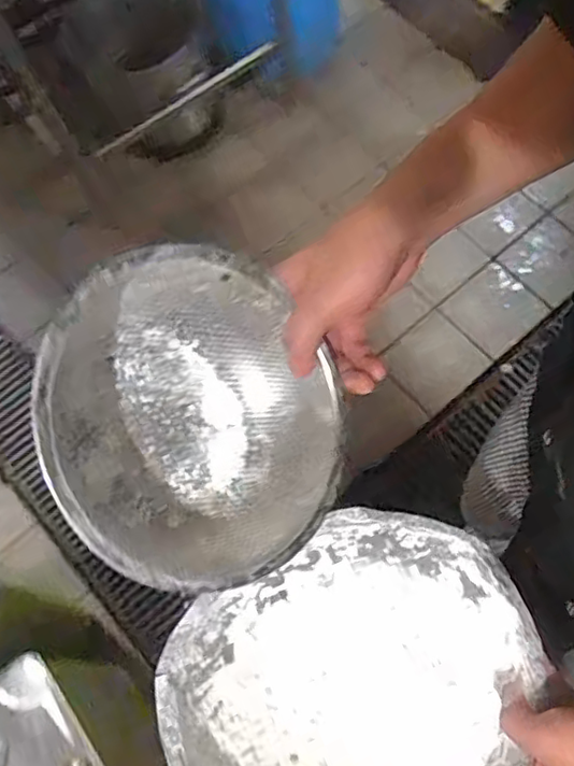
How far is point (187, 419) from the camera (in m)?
0.37
